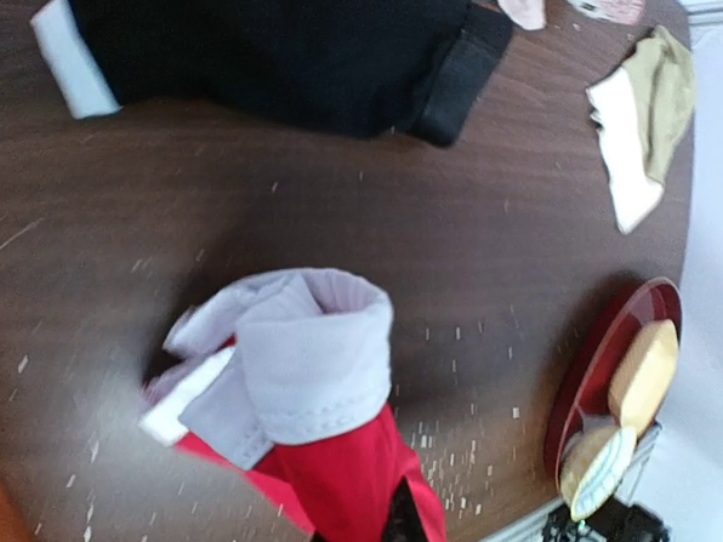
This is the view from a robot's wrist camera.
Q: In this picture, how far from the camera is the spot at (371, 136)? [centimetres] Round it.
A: roughly 21 centimetres
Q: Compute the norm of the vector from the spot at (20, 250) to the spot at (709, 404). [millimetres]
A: roughly 849 millimetres
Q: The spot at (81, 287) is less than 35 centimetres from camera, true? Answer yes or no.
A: yes
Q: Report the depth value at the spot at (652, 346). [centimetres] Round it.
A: roughly 38 centimetres
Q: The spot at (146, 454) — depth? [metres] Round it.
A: roughly 0.20 metres
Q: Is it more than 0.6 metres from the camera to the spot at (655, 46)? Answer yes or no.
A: no
